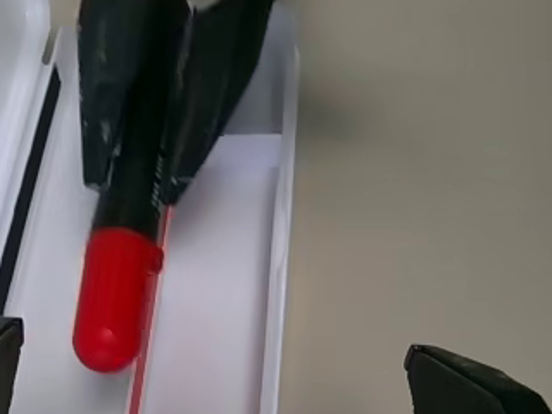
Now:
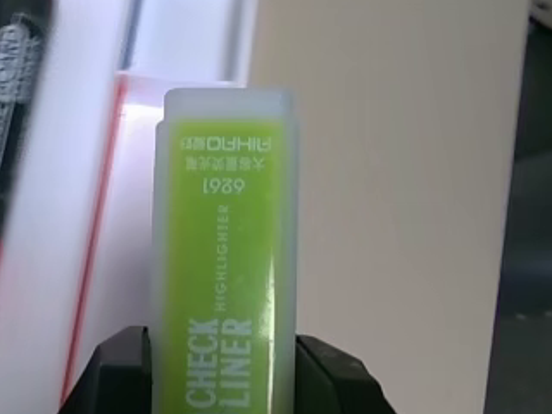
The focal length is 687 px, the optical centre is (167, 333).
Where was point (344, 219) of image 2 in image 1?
[408, 255]
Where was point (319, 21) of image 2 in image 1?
[364, 76]
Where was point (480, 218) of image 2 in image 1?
out of view
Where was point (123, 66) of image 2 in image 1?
hidden
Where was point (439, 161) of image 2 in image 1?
[501, 191]
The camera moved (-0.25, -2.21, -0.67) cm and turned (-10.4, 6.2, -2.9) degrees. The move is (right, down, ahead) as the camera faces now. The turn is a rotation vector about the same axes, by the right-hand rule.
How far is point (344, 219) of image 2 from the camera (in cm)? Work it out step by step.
Match in image 1: (408, 255)
Lens distortion: small
With the camera's turn undone = (408, 255) rotated by (10.4, -6.2, 2.9) degrees = (341, 140)
Shift in y = 140 − 219 = -79 px
Pixels from centre = 140 − 333 = -193 px
Depth = (focal length × move down − pixels from centre × move ahead) / shift = (687 × (-2.21) − (-193) × (-0.67)) / (-79) = (-1518.27 − 129.31) / (-79) = -1647.58 / (-79) = 20.9 cm
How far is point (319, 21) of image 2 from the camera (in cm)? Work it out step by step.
Match in image 1: (364, 76)
Lens distortion: small
With the camera's turn undone = (364, 76) rotated by (10.4, -6.2, 2.9) degrees = (316, -59)
Shift in y = -59 − 21 = -80 px
Pixels from centre = -59 − 333 = -392 px
Depth = (focal length × move down − pixels from centre × move ahead) / shift = (687 × (-2.21) − (-392) × (-0.67)) / (-80) = (-1518.27 − 262.64) / (-80) = -1780.91 / (-80) = 22.3 cm
